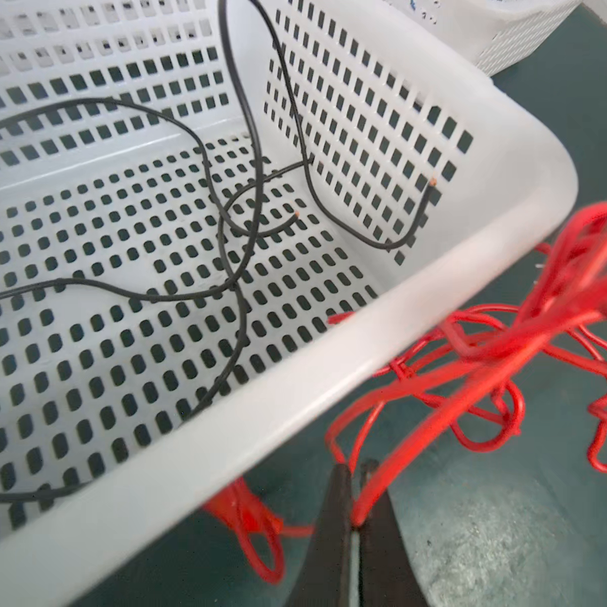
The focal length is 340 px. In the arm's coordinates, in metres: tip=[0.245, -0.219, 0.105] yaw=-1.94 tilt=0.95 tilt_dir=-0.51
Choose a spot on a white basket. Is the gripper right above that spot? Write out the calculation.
White basket: pixel (50, 384)
Spot straight below the gripper: (310, 485)
Gap right in the picture ≈ -0.133 m
Gap up in the picture ≈ 0.043 m
Picture right, in the arm's axes = (cos(yaw), sin(yaw)) = (cos(-1.94), sin(-1.94)) = (-0.361, -0.933)
Picture up, in the arm's axes = (-sin(yaw), cos(yaw)) = (0.933, -0.361)
Move = gap right × picture right + gap up × picture up = -0.133 × (-0.361, -0.933) + 0.043 × (0.933, -0.361) = (0.088, 0.109) m
Goal = tip + move = (0.245, -0.219) + (0.088, 0.109) = (0.333, -0.110) m
Length of the move = √(0.088² + 0.109²) = 0.140 m
Lined up (within 0.02 m)? 0.140 ≥ 0.02, so no
